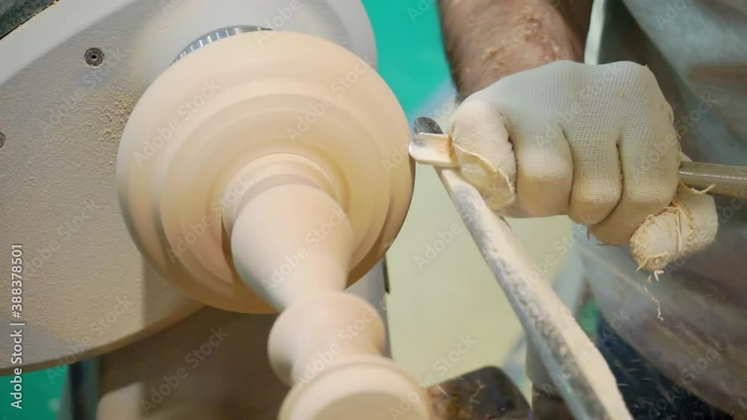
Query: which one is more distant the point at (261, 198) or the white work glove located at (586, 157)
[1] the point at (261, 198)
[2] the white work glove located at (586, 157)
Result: [2] the white work glove located at (586, 157)
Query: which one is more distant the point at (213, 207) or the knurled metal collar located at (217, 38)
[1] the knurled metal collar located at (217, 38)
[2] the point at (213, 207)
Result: [1] the knurled metal collar located at (217, 38)
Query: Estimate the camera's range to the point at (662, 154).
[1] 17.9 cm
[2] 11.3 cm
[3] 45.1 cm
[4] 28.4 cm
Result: [3] 45.1 cm
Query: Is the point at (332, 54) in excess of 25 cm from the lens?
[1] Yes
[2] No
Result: [1] Yes
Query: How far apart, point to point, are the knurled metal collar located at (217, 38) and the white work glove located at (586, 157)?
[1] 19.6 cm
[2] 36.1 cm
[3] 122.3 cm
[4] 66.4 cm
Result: [1] 19.6 cm
